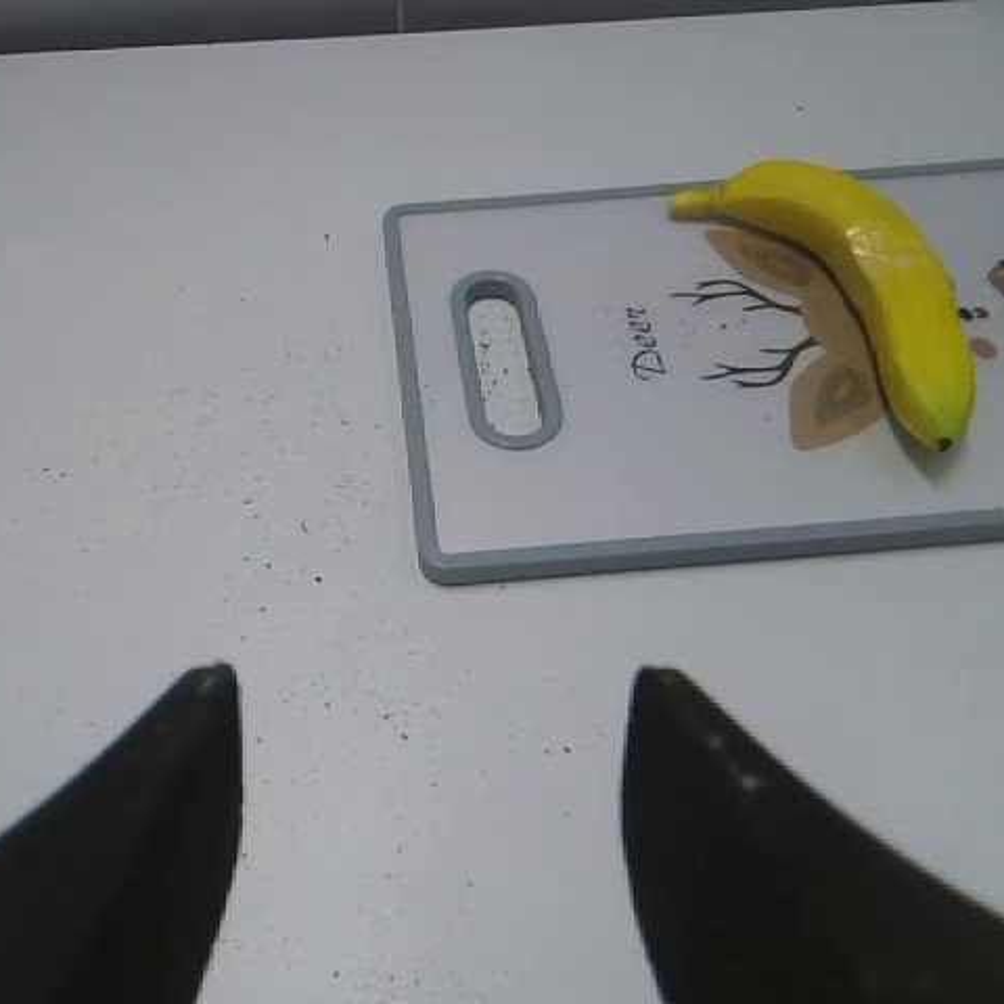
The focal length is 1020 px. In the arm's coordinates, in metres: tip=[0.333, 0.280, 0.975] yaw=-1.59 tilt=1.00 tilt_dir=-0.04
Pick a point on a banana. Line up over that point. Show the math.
Banana: at (818, 208)
Where the gripper would land: below the image
Error right in the image ≈ 0.182 m
Error up in the image ≈ 0.330 m
Image right, in the arm's axes = (cos(yaw), sin(yaw)) = (cos(-1.59), sin(-1.59)) = (-0.019, -1.000)
Image up, in the arm's axes = (-sin(yaw), cos(yaw)) = (1.000, -0.019)
Move = error right × image right + error up × image up = 0.182 × (-0.019, -1.000) + 0.330 × (1.000, -0.019) = (0.327, -0.188) m
Goal = tip + move = (0.333, 0.280) + (0.327, -0.188) = (0.660, 0.092) m
Length of the move = √(0.327² + (-0.188)²) = 0.377 m
Already lined up (within 0.02 m)? 0.377 ≥ 0.02, so no
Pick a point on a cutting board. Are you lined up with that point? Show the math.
Cutting board: at (643, 388)
Where the gripper would land: below the image
Error right in the image ≈ 0.101 m
Error up in the image ≈ 0.251 m
Image right, in the arm's axes = (cos(yaw), sin(yaw)) = (cos(-1.59), sin(-1.59)) = (-0.019, -1.000)
Image up, in the arm's axes = (-sin(yaw), cos(yaw)) = (1.000, -0.019)
Move = error right × image right + error up × image up = 0.101 × (-0.019, -1.000) + 0.251 × (1.000, -0.019) = (0.249, -0.106) m
Goal = tip + move = (0.333, 0.280) + (0.249, -0.106) = (0.582, 0.174) m
Length of the move = √(0.249² + (-0.106)²) = 0.271 m
Lined up (within 0.02 m)? 0.271 ≥ 0.02, so no
